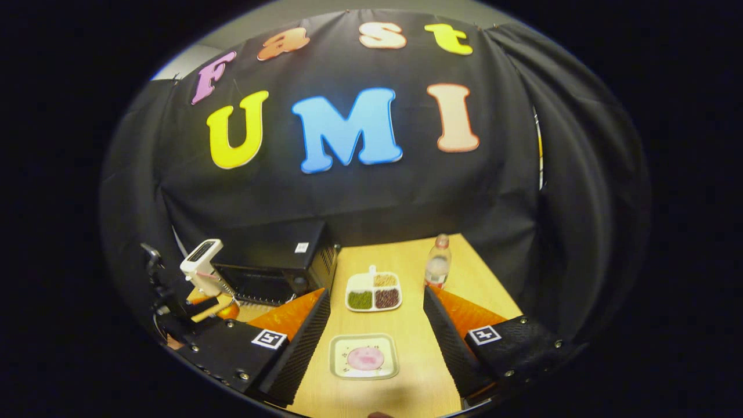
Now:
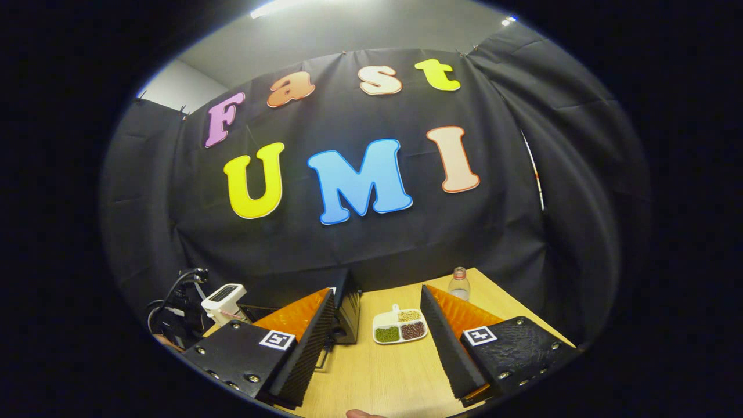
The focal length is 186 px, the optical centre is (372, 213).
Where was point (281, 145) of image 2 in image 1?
[265, 93]
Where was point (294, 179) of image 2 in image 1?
[276, 126]
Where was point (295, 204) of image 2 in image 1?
[275, 152]
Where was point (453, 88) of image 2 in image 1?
[464, 52]
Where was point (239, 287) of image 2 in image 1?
[216, 242]
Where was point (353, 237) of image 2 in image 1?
[334, 188]
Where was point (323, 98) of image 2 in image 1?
[316, 50]
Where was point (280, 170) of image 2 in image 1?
[261, 118]
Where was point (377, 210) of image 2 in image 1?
[362, 160]
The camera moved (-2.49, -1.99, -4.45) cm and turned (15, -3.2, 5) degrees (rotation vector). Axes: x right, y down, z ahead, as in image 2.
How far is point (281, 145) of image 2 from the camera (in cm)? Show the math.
In image 1: (265, 93)
Lens distortion: too large to triangulate
Depth by eye ~ 56.5 cm
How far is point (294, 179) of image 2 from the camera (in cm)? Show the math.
In image 1: (276, 126)
Lens distortion: too large to triangulate
Depth by eye ~ 58.7 cm
